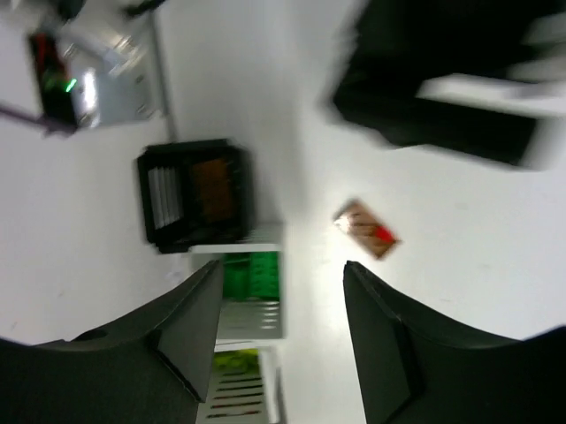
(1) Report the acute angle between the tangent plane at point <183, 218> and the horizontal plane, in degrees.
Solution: 90
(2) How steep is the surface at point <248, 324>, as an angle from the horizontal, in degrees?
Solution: 87
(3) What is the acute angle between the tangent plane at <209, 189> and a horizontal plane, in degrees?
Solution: 10
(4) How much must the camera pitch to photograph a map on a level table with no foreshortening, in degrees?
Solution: 8
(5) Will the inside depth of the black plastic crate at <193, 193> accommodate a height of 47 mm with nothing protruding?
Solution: Yes
